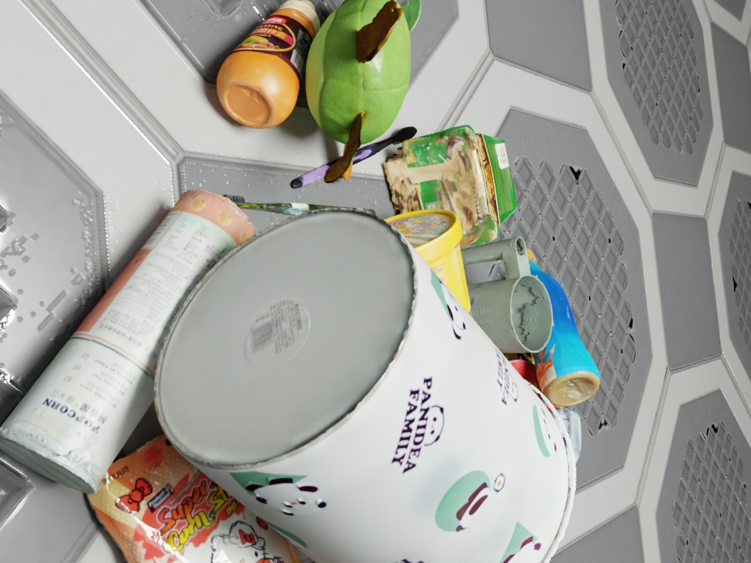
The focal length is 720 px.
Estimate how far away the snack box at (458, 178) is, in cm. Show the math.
Opposite edges: (388, 186), (514, 186)
True span parallel to the image plane ≈ 13.4 cm
Span in pixels = 514 − 388 = 126 px
Depth = focal length × true span / span in pixels = 720 × 13.4 / 126 = 76.6 cm
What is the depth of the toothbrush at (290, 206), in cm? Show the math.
Opposite edges: (230, 199), (376, 214)
True span parallel to the image plane ≈ 13.4 cm
Span in pixels = √((376 − 230)² + (214 − 199)²) = 147 px
Depth = focal length × true span / span in pixels = 720 × 13.4 / 147 = 65.6 cm
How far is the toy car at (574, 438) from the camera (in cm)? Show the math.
Opposite edges: (555, 409), (576, 466)
True span parallel to the image plane ≈ 6.7 cm
Span in pixels = √((576 − 555)² + (466 − 409)²) = 61 px
Depth = focal length × true span / span in pixels = 720 × 6.7 / 61 = 79.1 cm
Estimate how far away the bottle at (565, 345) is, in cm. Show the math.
Opposite edges: (527, 249), (591, 397)
True span parallel to the image plane ≈ 18.9 cm
Span in pixels = √((591 − 527)² + (397 − 249)²) = 161 px
Depth = focal length × true span / span in pixels = 720 × 18.9 / 161 = 84.5 cm
